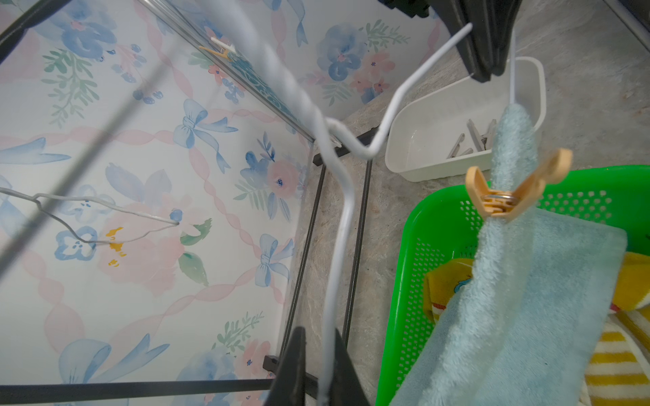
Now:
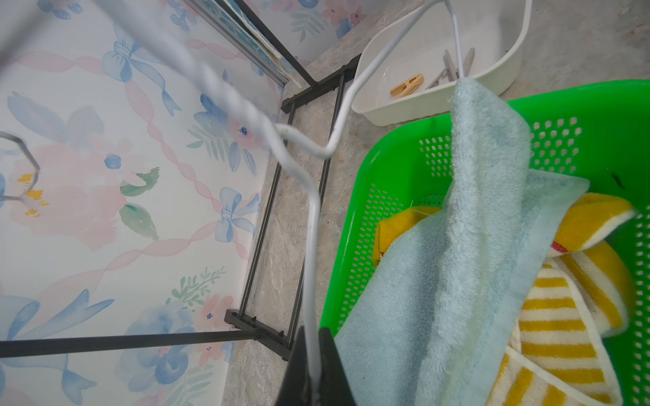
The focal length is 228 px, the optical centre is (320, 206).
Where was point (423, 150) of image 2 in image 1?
[463, 208]
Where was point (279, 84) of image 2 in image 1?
[309, 140]
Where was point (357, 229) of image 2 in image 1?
[408, 281]
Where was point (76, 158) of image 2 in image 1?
[149, 213]
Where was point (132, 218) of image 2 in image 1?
[188, 265]
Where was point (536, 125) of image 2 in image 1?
[569, 194]
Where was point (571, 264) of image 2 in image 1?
[624, 318]
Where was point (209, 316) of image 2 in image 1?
[249, 362]
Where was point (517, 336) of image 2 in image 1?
[585, 390]
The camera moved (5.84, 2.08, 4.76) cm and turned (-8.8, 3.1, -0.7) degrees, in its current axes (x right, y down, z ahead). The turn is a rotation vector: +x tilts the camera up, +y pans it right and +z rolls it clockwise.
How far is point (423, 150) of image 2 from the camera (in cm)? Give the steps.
In image 1: (463, 208)
Lens distortion: small
With the camera's turn undone = (463, 208) rotated by (8.8, -3.1, 0.7) degrees = (448, 175)
Shift in x = 448 − 423 = 25 px
Pixels from centre = 448 − 320 = 128 px
Depth = (focal length × move right − pixels from centre × move ahead) / shift = (228 × 5.84 − 128 × 4.76) / 25 = (1331.52 − 609.28) / 25 = 722.24 / 25 = 28.9 cm
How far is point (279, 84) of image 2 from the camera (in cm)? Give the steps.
In image 1: (309, 140)
Lens distortion: small, but non-square pixels can throw off triangulation
Depth by eye ≈ 82.0 cm
